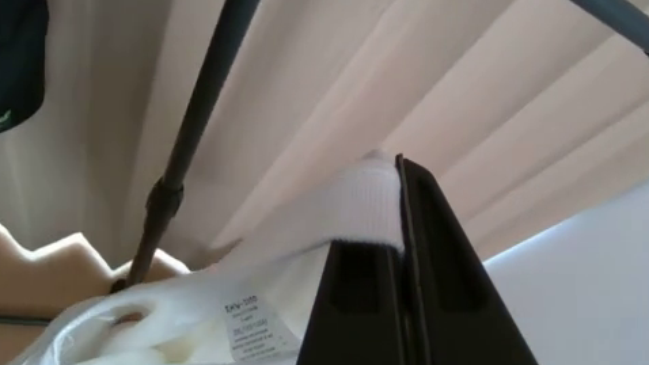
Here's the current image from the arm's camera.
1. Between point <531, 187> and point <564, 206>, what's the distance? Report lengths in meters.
approx. 0.139 m
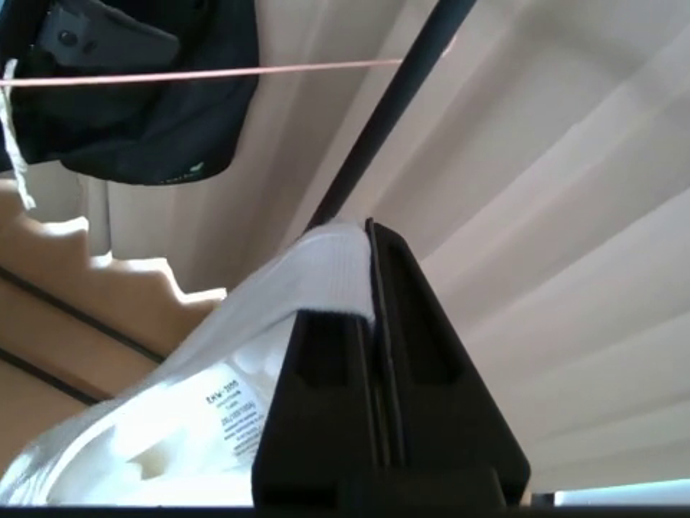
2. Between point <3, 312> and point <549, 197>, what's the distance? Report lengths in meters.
approx. 1.252 m
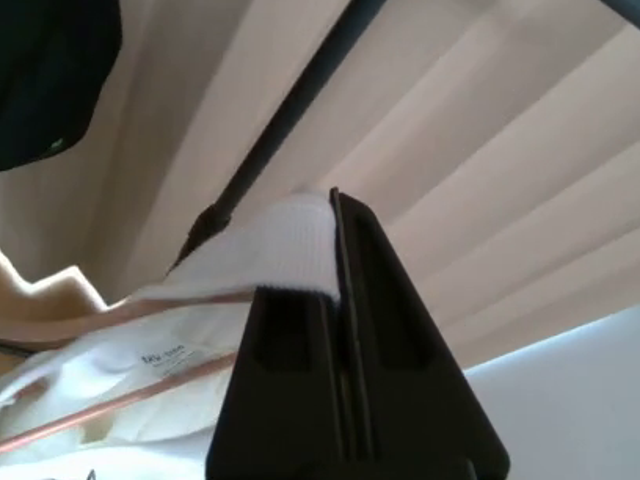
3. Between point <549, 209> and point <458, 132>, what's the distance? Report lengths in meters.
approx. 0.252 m
